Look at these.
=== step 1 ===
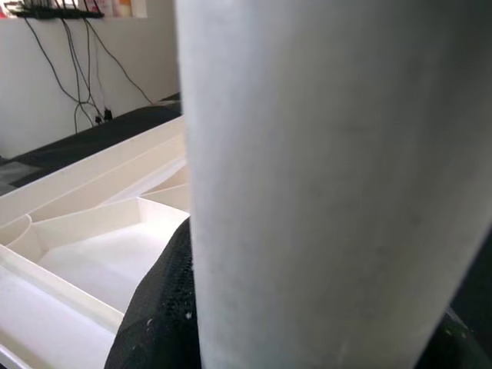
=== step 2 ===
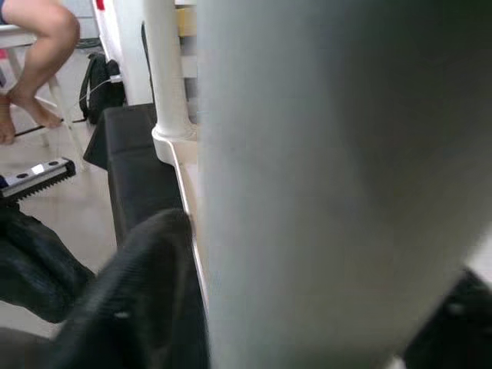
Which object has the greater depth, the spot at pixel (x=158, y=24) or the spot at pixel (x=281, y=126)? The spot at pixel (x=158, y=24).
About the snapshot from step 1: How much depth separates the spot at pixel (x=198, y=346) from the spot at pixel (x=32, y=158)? About 15.6 in.
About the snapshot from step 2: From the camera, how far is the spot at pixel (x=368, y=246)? About 2.0 in.
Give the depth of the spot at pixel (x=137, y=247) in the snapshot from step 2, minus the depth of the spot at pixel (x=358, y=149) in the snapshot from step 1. 0.8 in.
